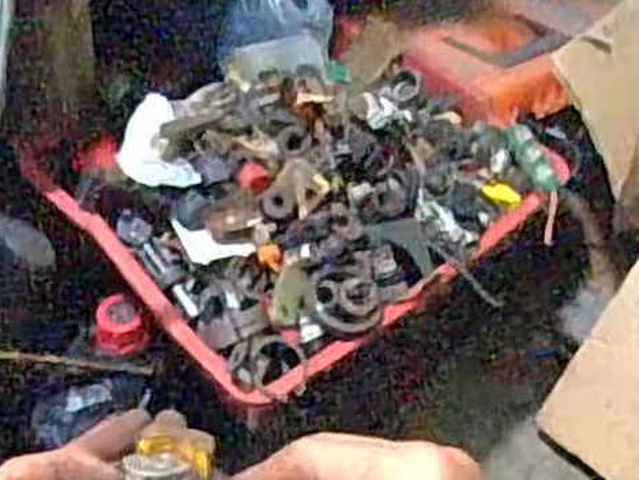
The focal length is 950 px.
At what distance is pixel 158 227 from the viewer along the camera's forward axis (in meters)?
0.639

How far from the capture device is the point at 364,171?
642 millimetres

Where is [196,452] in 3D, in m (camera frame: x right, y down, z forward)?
(-0.045, 0.077, 0.346)

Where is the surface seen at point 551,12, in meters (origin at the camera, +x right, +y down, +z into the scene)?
(0.268, -0.263, 1.112)

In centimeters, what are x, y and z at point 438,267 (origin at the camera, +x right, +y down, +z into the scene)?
(7.9, 1.9, 63.4)

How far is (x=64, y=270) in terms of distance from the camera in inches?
26.73

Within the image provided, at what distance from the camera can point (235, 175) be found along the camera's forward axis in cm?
61.9

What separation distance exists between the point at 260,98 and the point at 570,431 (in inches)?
17.47

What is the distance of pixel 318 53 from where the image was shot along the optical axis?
66.3 centimetres

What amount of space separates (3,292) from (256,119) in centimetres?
21.0

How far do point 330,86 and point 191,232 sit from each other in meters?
0.142

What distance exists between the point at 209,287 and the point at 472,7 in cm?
58.9

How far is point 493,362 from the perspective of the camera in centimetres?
86.9

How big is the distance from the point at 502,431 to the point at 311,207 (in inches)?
15.21

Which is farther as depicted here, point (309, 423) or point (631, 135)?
point (631, 135)

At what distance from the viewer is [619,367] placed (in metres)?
0.850

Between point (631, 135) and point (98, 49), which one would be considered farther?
point (631, 135)

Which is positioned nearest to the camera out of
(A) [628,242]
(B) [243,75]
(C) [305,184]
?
(C) [305,184]

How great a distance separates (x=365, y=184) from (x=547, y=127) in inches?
14.56

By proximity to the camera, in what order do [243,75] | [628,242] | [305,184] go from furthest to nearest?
1. [628,242]
2. [243,75]
3. [305,184]

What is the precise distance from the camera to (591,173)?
0.947m

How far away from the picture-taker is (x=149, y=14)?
72.1 centimetres

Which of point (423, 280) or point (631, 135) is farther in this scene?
point (631, 135)
